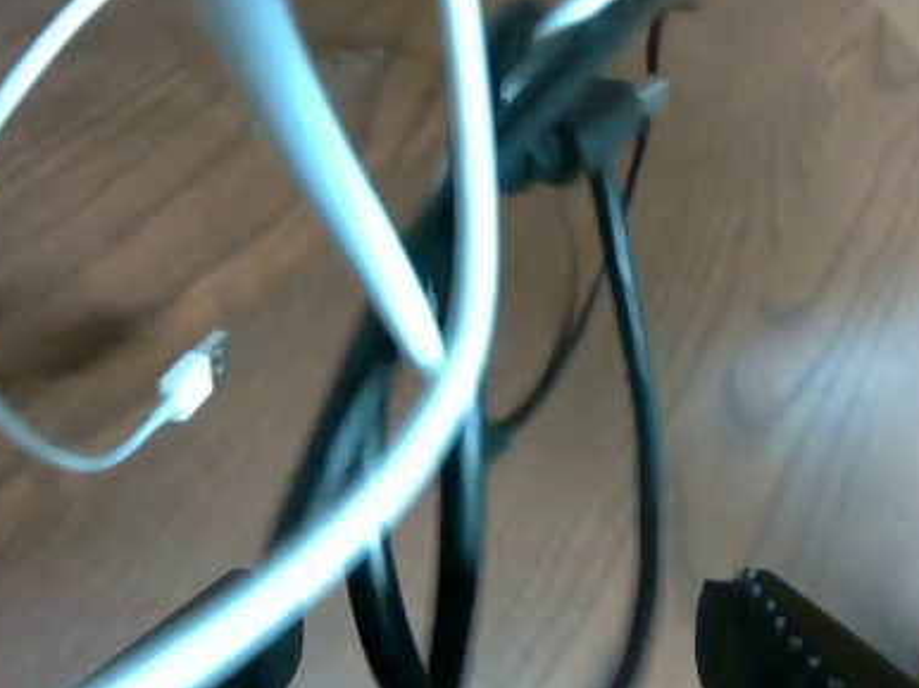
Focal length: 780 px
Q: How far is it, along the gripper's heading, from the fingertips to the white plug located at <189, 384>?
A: 0.144 m
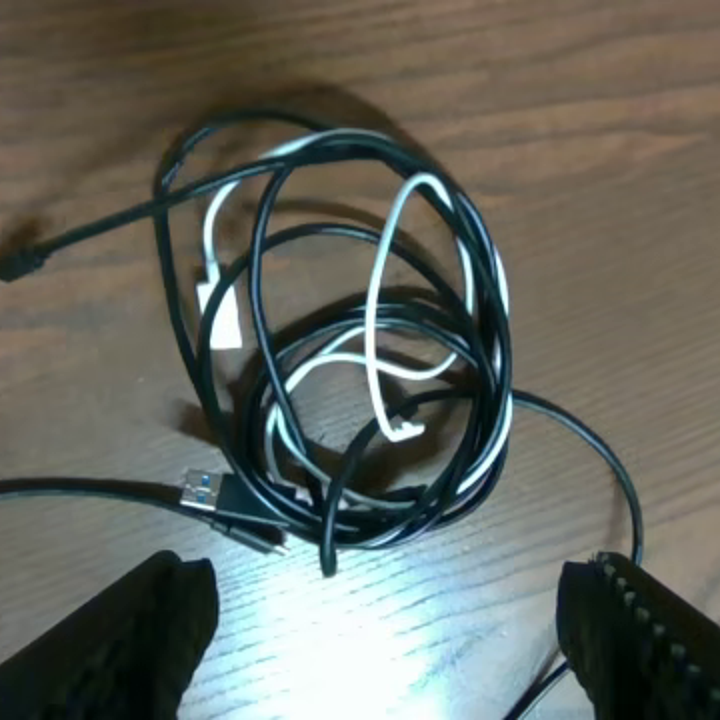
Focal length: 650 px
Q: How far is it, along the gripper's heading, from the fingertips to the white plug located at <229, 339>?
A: 0.162 m
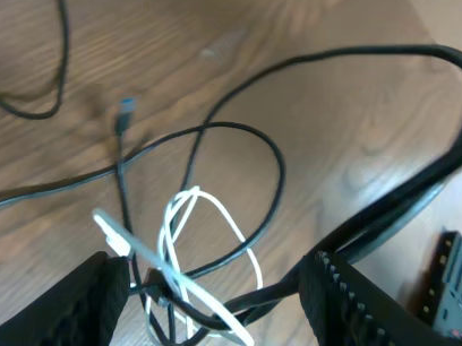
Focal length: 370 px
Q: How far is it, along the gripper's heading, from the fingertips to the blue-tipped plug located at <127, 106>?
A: 0.256 m
